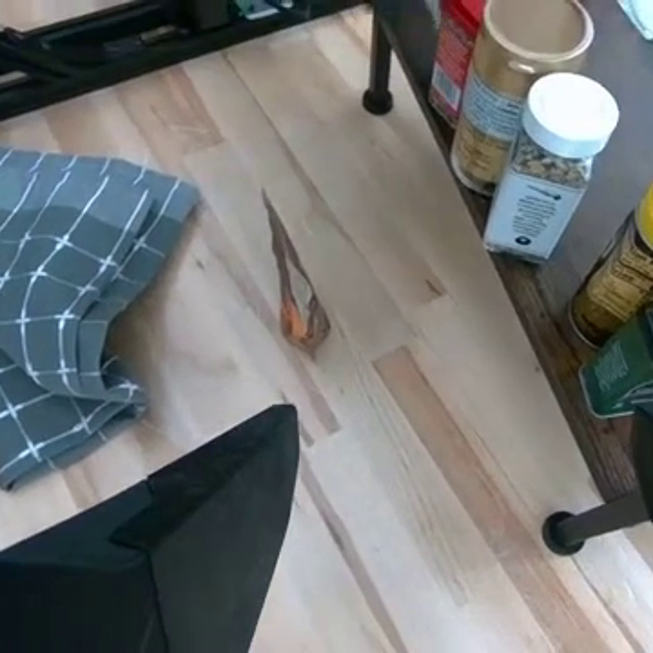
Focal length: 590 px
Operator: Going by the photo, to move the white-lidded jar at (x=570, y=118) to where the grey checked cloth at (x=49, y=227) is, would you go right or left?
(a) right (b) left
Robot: b
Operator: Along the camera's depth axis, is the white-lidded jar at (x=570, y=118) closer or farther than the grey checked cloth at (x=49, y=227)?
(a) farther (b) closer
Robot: b
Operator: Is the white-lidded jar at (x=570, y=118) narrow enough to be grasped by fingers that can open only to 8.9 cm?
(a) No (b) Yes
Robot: b
